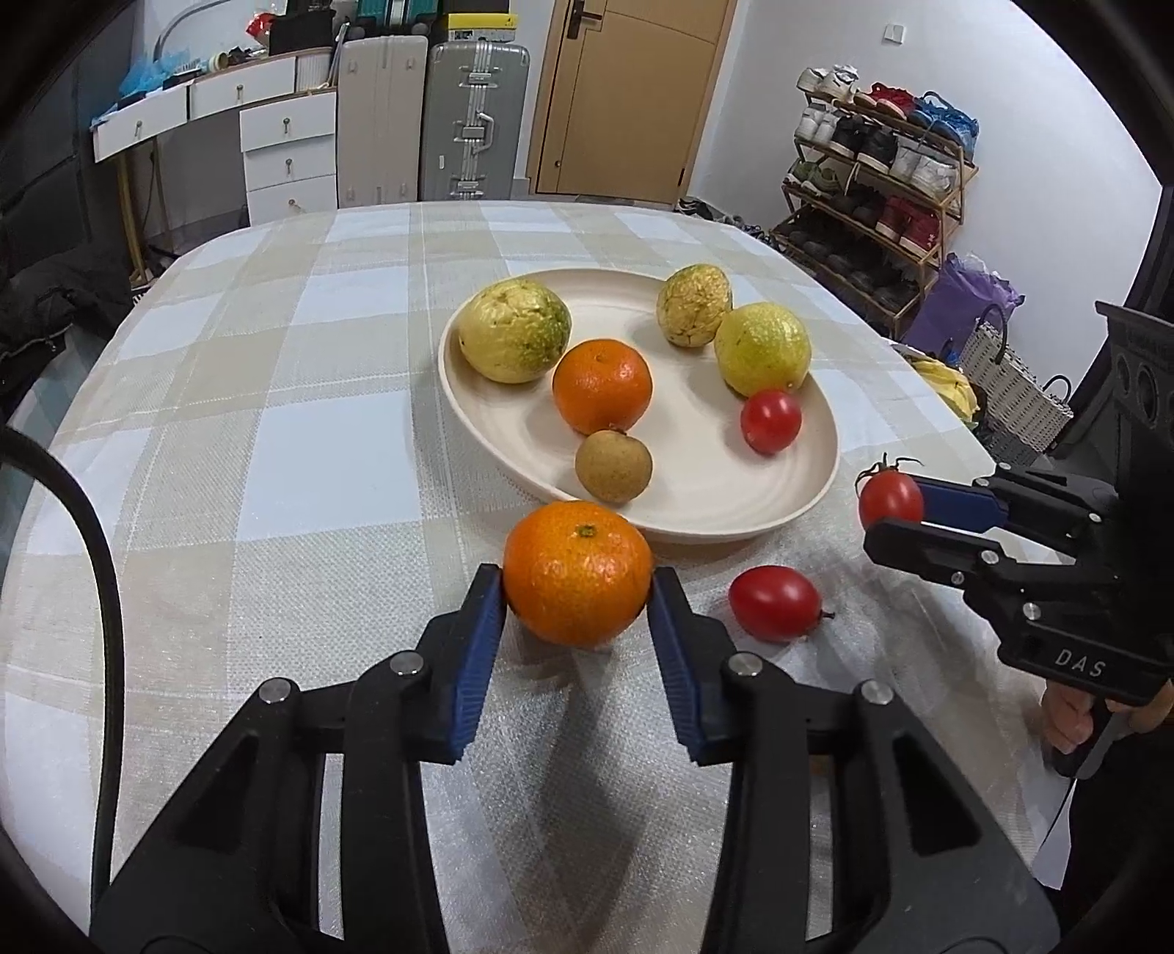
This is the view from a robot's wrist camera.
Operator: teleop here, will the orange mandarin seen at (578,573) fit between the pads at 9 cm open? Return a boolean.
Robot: true
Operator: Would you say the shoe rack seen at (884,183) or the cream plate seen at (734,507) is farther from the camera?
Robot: The shoe rack, I'd say.
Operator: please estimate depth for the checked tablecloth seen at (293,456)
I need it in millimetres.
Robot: I'd say 163 mm.
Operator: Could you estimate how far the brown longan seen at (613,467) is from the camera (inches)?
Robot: Its depth is about 6.2 in.
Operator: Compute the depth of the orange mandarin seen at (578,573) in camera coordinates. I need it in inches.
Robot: The depth is 4.1 in.
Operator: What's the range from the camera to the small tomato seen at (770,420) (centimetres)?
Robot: Looks like 19.4 cm.
